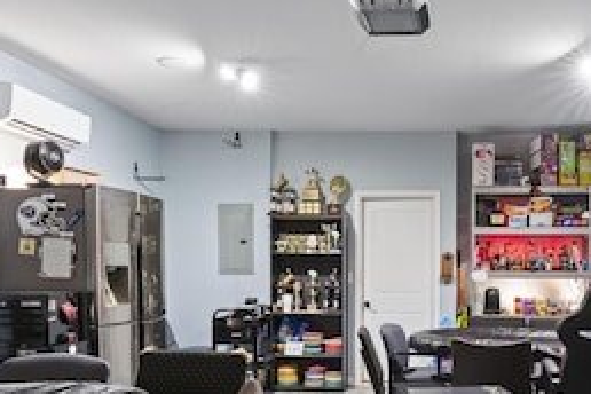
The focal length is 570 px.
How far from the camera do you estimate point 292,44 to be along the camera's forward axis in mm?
4000

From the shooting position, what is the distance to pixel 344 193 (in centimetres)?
642

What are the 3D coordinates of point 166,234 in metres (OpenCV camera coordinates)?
(-1.28, 0.45, 6.79)

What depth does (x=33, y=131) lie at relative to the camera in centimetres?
479

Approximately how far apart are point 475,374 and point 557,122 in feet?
11.3

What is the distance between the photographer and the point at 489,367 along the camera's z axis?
10.0ft

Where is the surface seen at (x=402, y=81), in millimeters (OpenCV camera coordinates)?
(895, -913, 4583)

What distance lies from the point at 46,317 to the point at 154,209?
68.1 inches

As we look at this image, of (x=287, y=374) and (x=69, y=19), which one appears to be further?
(x=287, y=374)

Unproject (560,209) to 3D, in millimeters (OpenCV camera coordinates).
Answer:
(2887, 128, 5728)

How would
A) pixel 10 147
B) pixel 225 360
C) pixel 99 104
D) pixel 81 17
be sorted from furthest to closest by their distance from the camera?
pixel 99 104 → pixel 10 147 → pixel 81 17 → pixel 225 360

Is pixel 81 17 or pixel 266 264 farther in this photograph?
pixel 266 264

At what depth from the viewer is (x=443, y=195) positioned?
6.10 meters

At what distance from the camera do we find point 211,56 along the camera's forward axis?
4.35m

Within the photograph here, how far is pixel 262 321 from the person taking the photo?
6093 mm

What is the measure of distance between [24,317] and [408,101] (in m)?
3.31

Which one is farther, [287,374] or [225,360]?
[287,374]

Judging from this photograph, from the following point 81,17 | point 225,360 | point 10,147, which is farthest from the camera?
point 10,147

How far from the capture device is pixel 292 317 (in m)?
6.38

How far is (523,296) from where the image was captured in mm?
5734

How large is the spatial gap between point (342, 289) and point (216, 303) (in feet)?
4.55

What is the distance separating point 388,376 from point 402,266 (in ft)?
7.76

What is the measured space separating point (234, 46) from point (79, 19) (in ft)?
2.88
